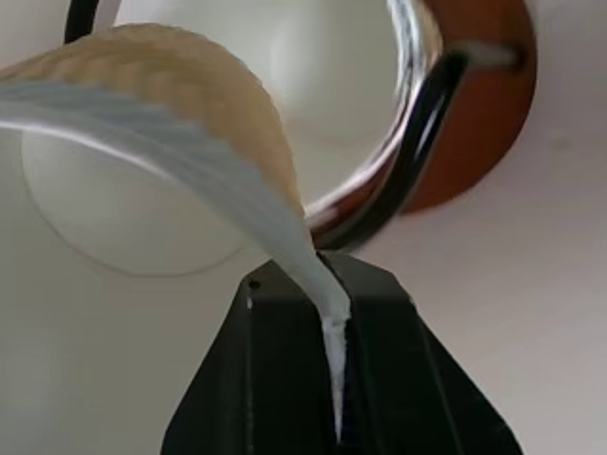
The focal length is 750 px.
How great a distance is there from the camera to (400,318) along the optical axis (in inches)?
2.93

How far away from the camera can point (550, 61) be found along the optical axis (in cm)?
25.1

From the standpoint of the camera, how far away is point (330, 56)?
0.857 ft

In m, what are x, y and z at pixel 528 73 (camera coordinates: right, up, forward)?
(0.069, 0.048, 0.241)

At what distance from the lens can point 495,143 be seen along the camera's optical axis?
247mm

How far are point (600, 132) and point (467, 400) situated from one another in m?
0.21

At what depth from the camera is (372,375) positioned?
0.07 metres

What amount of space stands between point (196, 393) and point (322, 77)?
0.21 m

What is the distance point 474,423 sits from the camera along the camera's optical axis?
6.7 centimetres

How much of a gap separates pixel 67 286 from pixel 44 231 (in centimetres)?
1.2

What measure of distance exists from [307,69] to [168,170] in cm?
20.0

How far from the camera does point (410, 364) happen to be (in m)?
0.07

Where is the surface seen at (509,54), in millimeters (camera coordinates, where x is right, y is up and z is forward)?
(64, 54, 241)

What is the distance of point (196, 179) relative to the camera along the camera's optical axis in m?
0.07

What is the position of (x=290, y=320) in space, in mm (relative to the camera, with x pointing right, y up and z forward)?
(-1, -9, 74)

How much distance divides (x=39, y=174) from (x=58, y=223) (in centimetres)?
1.1

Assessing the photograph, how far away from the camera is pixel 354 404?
6.8 centimetres
